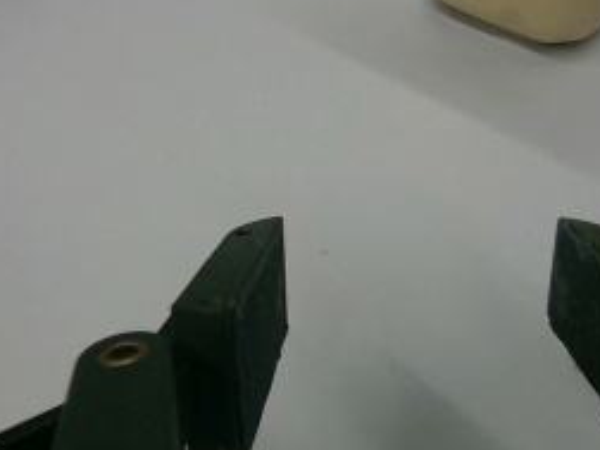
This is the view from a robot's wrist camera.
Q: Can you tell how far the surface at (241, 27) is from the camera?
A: 24.3 cm.
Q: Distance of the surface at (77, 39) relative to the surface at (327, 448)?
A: 21.5 cm.
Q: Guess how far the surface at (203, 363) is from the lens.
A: 7.2 cm.
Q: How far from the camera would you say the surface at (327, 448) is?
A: 12.6 cm.
